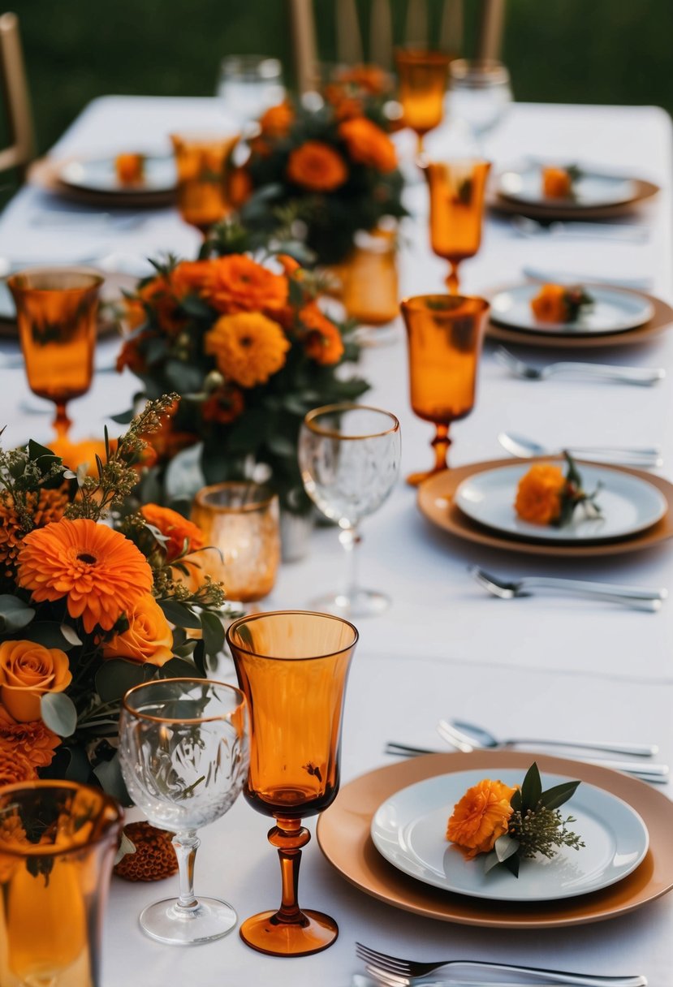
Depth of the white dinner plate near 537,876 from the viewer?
1.36 metres
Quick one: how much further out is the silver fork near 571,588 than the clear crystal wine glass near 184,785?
0.54 metres
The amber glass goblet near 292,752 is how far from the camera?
1.34 metres
